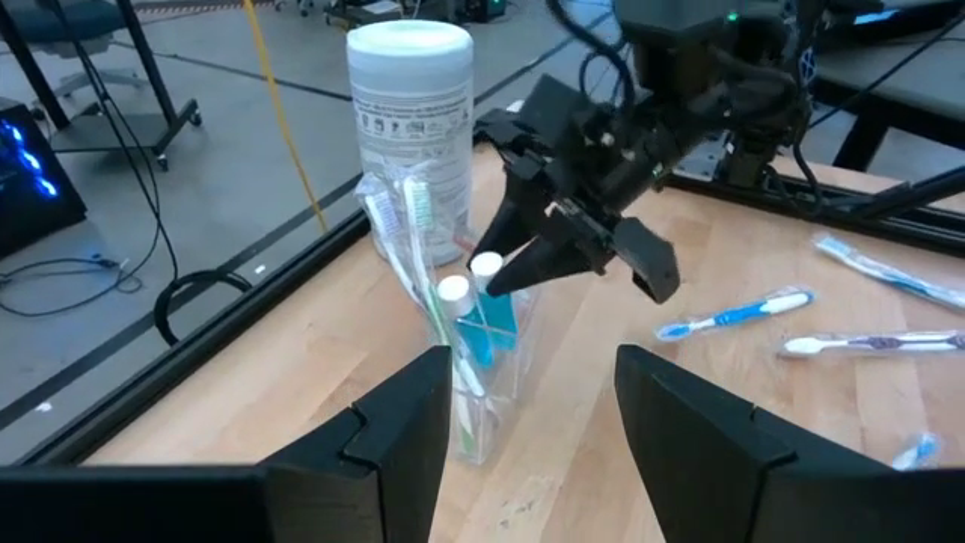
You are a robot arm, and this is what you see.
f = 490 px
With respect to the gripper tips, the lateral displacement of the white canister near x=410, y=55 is 2.7 inches to the left.
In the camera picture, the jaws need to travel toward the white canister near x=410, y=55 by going up.
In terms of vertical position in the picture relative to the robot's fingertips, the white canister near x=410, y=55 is further up.
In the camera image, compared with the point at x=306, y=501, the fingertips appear higher.
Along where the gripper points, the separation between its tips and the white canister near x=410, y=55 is 12.3 inches.
